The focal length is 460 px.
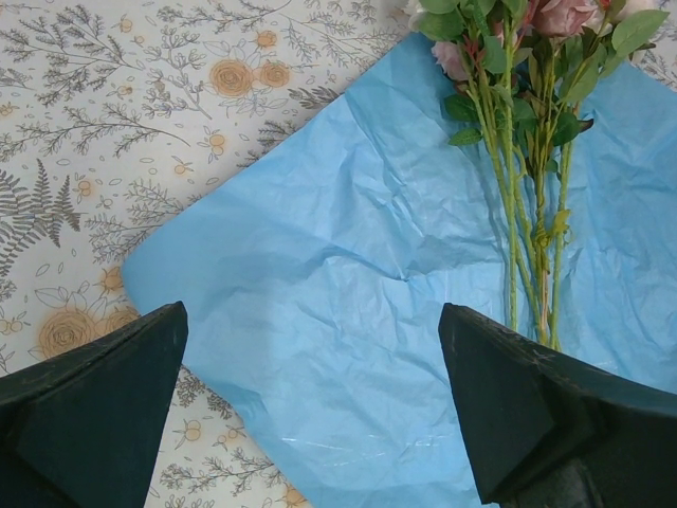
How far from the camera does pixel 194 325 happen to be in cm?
32.5

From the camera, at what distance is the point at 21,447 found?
66 millimetres

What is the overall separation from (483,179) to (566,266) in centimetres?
11.2

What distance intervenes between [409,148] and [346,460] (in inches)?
11.08

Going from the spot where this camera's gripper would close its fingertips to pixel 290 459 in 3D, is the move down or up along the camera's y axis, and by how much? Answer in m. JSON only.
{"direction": "down", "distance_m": 0.133}

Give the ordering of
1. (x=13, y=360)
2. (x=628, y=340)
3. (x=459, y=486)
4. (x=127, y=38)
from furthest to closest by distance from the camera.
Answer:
(x=628, y=340), (x=127, y=38), (x=459, y=486), (x=13, y=360)

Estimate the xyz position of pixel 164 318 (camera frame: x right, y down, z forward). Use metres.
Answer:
(-0.050, 0.018, 0.127)

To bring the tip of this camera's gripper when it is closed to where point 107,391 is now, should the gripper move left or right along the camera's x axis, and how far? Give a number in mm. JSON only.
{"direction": "left", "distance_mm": 40}

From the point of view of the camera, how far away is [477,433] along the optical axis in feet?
0.385

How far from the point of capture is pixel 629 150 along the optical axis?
0.488 m

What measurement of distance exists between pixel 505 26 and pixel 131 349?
428 mm

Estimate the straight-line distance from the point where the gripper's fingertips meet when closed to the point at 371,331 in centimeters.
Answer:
23.4

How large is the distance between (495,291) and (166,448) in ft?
0.998

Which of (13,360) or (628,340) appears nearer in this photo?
(13,360)

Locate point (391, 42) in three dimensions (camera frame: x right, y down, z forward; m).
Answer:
(0.054, -0.215, 0.466)

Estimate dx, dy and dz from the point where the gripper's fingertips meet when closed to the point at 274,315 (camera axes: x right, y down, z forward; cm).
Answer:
(-4.1, 2.7, 20.1)

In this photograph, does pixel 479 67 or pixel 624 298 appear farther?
pixel 624 298

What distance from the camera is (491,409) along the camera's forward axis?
107 millimetres

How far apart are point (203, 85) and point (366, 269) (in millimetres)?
224

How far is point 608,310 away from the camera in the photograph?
437 mm

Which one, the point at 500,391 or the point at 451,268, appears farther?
the point at 451,268

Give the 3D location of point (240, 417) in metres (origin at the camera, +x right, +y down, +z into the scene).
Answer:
(-0.077, 0.128, 0.350)

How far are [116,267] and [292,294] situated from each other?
0.143 meters

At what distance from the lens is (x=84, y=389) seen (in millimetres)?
83

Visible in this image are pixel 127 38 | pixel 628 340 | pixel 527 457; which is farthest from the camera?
pixel 628 340

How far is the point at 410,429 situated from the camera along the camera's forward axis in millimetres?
371

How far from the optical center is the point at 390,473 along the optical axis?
359 millimetres
